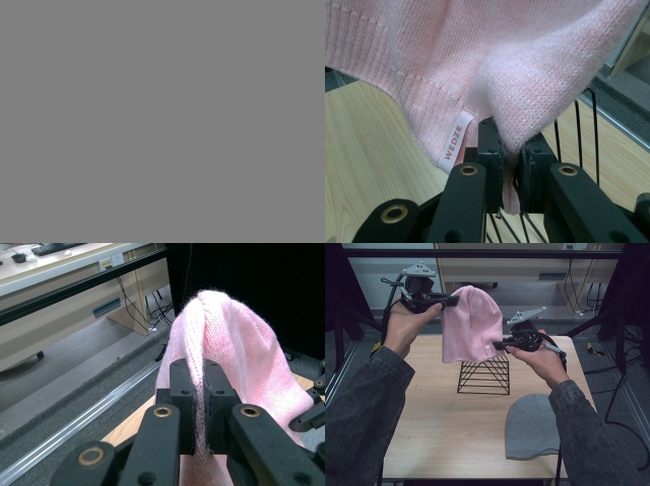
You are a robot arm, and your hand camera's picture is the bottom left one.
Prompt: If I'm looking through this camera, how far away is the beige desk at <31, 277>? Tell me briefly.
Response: 1.04 meters or so.

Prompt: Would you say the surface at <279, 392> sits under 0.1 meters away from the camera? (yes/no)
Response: No.

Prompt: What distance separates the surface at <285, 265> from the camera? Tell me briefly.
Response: Maybe 1.14 meters.

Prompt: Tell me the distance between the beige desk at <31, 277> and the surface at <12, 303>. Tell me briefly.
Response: Roughly 0.15 meters.

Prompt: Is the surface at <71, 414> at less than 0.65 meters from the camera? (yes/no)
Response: No.

